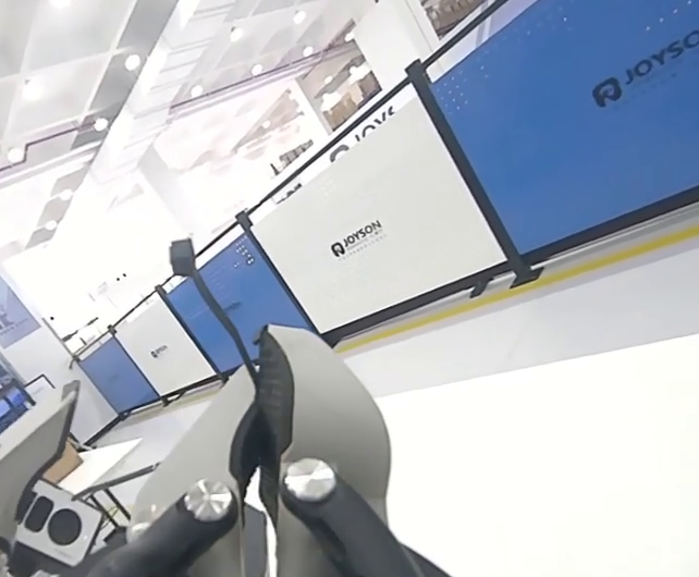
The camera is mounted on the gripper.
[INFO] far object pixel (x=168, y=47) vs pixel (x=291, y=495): Pixel (x=168, y=47)
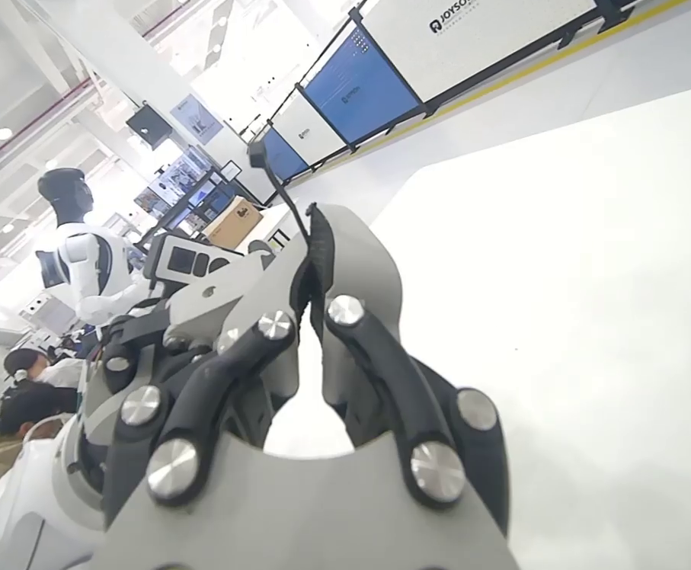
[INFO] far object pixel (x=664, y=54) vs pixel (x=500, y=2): Pixel (x=500, y=2)
